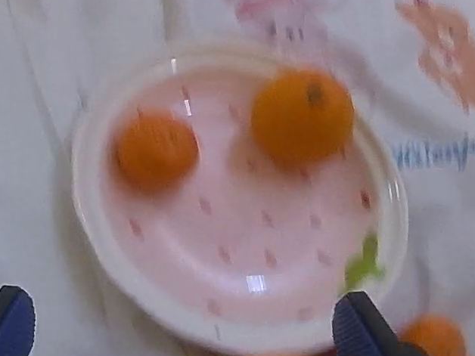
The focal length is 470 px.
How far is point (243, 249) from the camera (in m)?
0.26
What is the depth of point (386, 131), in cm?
31.5
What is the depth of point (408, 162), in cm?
30.3
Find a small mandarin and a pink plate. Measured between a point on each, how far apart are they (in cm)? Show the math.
Small mandarin: at (156, 149), depth ≈ 23.9 cm
Pink plate: at (255, 263), depth ≈ 25.4 cm
Difference across the image ≈ 8.3 cm
Depth difference = 25.4 − 23.9 = 1.5 cm
Total distance = √(difference across the image² + depth difference²) = √(8.3² + 1.5²) = 8.4 cm
